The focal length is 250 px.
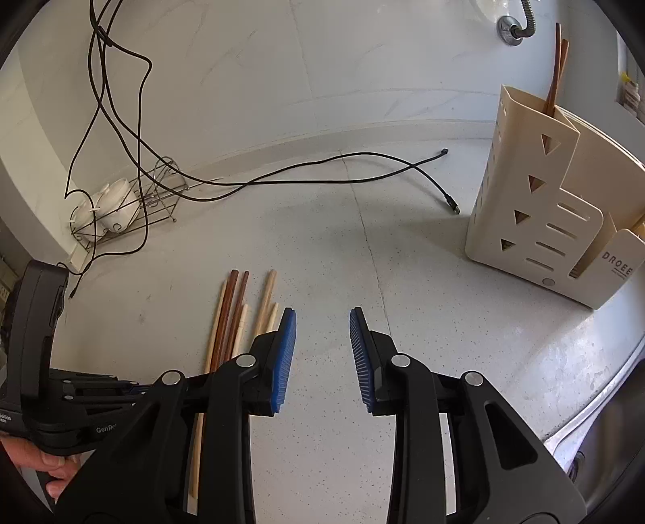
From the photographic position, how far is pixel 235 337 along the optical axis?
0.717 feet

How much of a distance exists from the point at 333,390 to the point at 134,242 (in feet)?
1.356

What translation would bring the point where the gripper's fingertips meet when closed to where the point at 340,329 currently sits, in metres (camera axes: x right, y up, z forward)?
(0.016, -0.029, 0.082)

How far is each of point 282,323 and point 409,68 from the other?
0.408 meters

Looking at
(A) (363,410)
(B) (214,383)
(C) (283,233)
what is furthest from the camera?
(C) (283,233)

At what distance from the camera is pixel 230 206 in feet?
1.162

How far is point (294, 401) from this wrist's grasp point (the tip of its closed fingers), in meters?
0.100

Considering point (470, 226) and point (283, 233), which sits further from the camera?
point (283, 233)

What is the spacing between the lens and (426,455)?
0.130 ft

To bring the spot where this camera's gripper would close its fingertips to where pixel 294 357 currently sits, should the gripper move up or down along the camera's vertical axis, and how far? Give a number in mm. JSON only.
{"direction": "down", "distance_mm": 53}

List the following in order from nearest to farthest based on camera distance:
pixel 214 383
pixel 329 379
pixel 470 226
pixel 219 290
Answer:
pixel 214 383
pixel 329 379
pixel 470 226
pixel 219 290

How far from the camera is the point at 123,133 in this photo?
31.2cm

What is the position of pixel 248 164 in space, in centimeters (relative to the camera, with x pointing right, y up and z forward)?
(-12.7, 16.0, 40.7)

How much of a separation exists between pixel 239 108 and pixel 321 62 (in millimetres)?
148

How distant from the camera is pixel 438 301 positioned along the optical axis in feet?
0.687

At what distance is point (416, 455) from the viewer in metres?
0.040

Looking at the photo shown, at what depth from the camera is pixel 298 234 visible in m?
0.292

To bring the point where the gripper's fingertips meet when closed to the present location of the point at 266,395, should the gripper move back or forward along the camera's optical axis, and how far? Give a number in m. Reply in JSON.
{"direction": "back", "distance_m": 0.063}

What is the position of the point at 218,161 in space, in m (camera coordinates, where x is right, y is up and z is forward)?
(-0.183, 0.167, 0.394)

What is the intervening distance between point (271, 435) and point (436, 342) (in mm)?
159

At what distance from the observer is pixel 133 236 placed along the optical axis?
1.208 ft

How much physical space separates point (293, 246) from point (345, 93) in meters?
0.260

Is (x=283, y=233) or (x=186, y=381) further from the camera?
(x=283, y=233)

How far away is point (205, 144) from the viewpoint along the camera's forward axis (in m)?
0.373

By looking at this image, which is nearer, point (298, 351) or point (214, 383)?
point (214, 383)

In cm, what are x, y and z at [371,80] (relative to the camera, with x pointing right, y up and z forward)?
(7.9, 27.4, 31.3)

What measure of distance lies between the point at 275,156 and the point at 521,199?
0.371 meters
